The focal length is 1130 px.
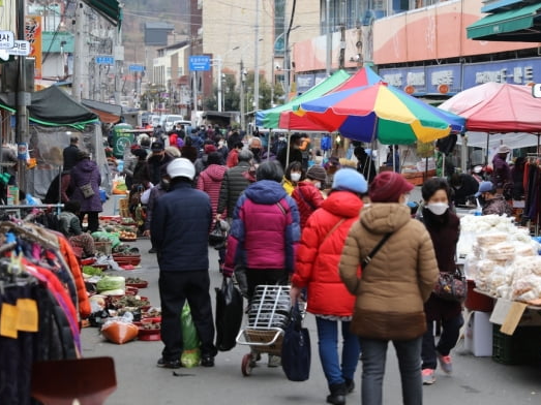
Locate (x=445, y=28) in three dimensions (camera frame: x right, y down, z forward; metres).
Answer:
(5.86, -5.84, 37.73)

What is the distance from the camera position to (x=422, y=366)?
31.2 ft

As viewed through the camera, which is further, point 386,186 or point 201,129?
point 201,129

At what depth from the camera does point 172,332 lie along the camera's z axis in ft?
32.9

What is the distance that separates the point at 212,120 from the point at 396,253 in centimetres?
7310

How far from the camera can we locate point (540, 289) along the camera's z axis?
9.58 meters

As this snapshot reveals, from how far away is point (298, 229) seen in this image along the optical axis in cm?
1003

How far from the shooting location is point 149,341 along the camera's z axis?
38.4 ft

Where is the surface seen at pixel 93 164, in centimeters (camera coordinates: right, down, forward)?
(-300, -64, 1917)

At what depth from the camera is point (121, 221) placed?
78.0 feet

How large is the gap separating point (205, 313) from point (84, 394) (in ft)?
13.2

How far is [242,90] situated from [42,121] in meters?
51.0

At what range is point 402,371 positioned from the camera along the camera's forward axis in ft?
24.4

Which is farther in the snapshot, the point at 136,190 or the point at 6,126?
the point at 6,126

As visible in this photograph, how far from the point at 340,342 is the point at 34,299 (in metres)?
5.75

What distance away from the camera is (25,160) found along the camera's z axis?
19.7 m

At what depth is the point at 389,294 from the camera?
714 centimetres

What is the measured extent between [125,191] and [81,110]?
187 inches

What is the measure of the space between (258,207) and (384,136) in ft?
21.1

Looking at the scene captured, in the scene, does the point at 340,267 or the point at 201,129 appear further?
the point at 201,129

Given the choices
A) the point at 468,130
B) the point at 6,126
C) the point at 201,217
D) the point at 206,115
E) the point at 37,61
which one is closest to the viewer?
the point at 201,217

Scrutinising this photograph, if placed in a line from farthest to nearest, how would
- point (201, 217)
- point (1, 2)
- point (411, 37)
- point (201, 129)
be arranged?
1. point (201, 129)
2. point (411, 37)
3. point (1, 2)
4. point (201, 217)

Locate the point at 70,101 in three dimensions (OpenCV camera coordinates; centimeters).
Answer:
(-444, -224, 2509)
